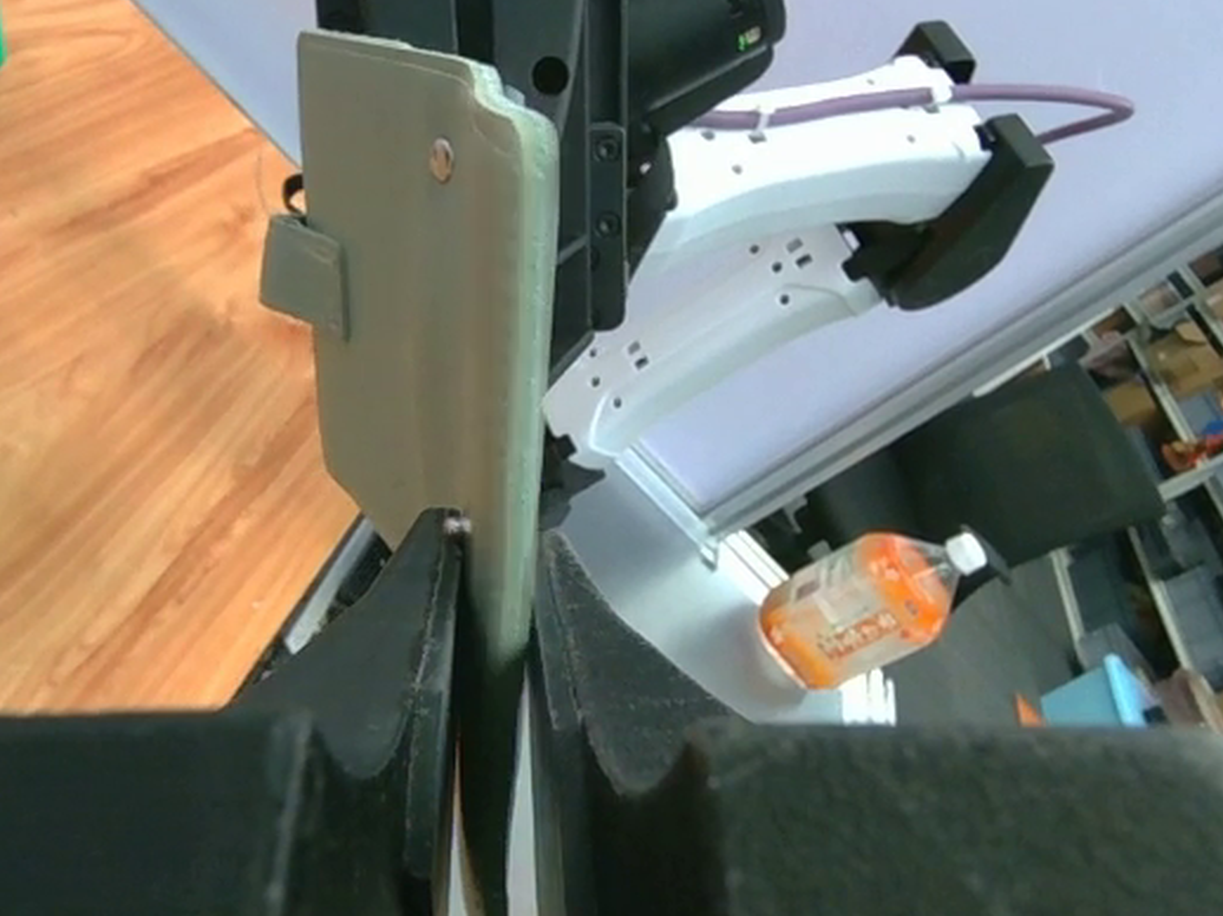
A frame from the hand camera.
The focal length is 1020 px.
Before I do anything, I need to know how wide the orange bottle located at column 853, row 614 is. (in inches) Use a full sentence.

The breadth of the orange bottle located at column 853, row 614 is about 4.2in.

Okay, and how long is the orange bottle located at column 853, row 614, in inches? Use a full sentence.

The true length of the orange bottle located at column 853, row 614, not its pixel size, is 8.0in.

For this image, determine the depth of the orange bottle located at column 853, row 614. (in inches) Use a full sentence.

The distance between the lens and the orange bottle located at column 853, row 614 is 35.0in.

